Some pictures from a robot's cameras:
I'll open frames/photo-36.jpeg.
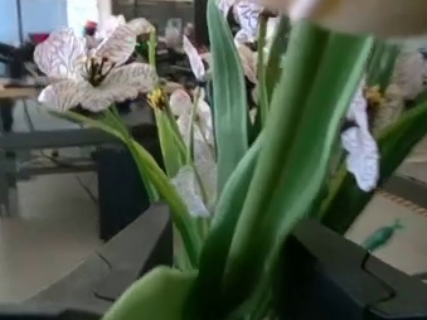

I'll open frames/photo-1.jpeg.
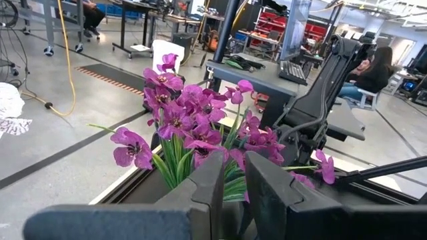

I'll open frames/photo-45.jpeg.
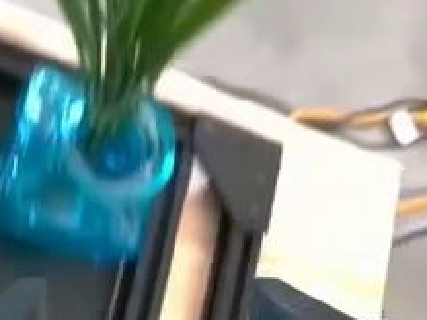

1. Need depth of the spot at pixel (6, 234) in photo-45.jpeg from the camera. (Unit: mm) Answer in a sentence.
It's about 324 mm away.
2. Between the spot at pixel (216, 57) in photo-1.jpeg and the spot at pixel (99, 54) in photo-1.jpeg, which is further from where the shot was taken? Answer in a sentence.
The spot at pixel (99, 54) in photo-1.jpeg sits farther back.
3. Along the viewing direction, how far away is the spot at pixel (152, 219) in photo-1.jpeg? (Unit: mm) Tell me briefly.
Maybe 35 mm.
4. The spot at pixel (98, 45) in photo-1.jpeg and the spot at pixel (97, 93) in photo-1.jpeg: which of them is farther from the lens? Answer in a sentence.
It would be the spot at pixel (98, 45) in photo-1.jpeg.
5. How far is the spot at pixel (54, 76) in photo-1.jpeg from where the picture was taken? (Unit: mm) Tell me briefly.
Estimated at 2747 mm.
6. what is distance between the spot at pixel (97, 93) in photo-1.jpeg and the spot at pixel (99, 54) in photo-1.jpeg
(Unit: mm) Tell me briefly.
Best guess: 1621 mm.
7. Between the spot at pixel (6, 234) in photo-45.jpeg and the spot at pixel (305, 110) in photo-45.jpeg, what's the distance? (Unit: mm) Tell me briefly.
About 1287 mm apart.
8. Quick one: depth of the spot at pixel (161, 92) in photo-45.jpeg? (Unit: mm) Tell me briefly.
384 mm.
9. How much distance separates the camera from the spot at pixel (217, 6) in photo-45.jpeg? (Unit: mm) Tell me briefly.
Estimated at 167 mm.
